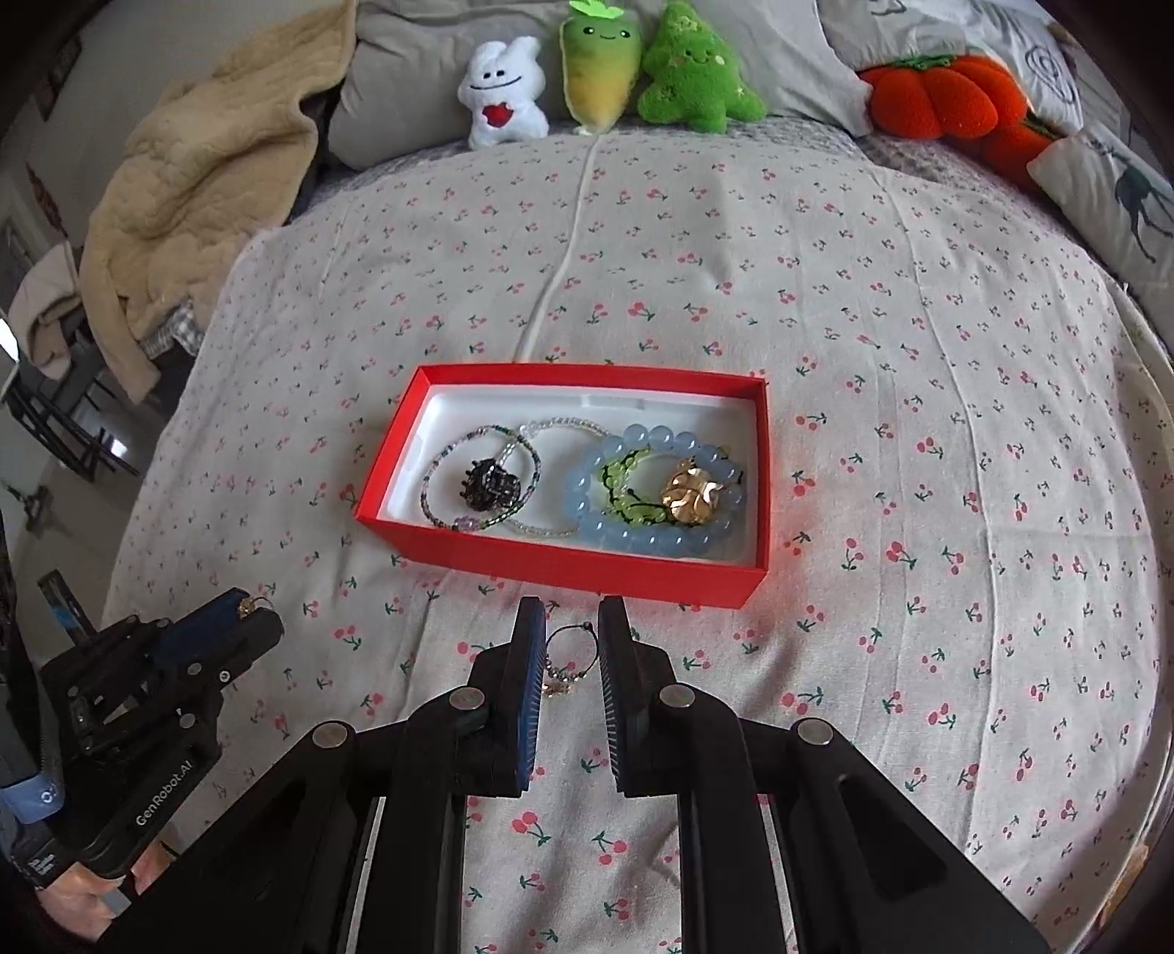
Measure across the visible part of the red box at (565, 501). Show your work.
True size ~ 10.6 cm
Endpoints: (557, 586), (580, 364)
Size in the image = sqrt((580 - 557)**2 + (586 - 364)**2) = 223 px
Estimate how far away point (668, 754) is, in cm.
6.5
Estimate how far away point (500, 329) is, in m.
0.307
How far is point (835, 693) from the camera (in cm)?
16.4
